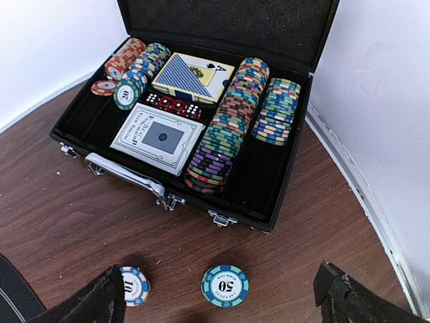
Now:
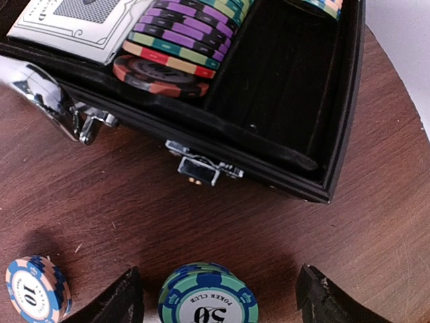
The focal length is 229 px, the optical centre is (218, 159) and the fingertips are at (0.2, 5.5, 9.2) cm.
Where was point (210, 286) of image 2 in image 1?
[226, 270]
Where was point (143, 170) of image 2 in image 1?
[195, 223]
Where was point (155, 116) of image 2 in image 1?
[203, 200]
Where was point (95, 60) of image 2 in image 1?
[172, 173]
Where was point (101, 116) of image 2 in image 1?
[179, 199]
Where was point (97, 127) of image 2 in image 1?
[177, 204]
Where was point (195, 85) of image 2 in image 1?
[218, 187]
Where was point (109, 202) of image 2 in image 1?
[177, 238]
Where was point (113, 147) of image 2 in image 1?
[179, 213]
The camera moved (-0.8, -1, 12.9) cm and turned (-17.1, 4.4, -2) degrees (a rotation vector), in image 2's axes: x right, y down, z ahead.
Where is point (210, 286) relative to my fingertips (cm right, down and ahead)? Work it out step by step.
In image 1: (226, 270)
Lens distortion: significant, but it mostly cancels in the depth
Without the rotation = (226, 270) rotated by (17.1, -4.4, 2) degrees = (206, 194)
Disparity in y = 194 - 286 = -92 px
Pixels from centre = 194 - 159 = 35 px
Depth = (focal length × move down - pixels from centre × move ahead) / disparity = (229 × (-1) - 35 × 12.9) / (-92) = (-229 - 451.5) / (-92) = -680.5 / (-92) = 7.4 cm
Right of the camera ≈ -0.3 cm
Down from the camera ≈ 4.6 cm
Offset = (right, down, depth) - fingertips = (-0.3, 4.6, 7.4) - (0.2, 5.5, 9.2) = (-0.5, -0.9, -1.8) cm
Between the fingers? maybe
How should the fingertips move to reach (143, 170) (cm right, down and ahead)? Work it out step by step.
In image 1: (195, 223)
Lens distortion: small
Without the rotation = (195, 223) rotated by (17.1, -4.4, 2) degrees = (177, 152)
Disparity in x = 177 - 143 = 34 px
Pixels from centre = 177 - 218 = -41 px
Depth = (focal length × move right - pixels from centre × move ahead) / disparity = (229 × (-0.8) - (-41) × 12.9) / 34 = (-183.2 - (-528.9)) / 34 = 345.7 / 34 = 10.2 cm
Right of the camera ≈ -3.5 cm
Down from the camera ≈ 0.5 cm
Offset = (right, down, depth) - fingertips = (-3.5, 0.5, 10.2) - (0.2, 5.5, 9.2) = (-3.7, -5.0, 1.0) cm
Between the fingers? no
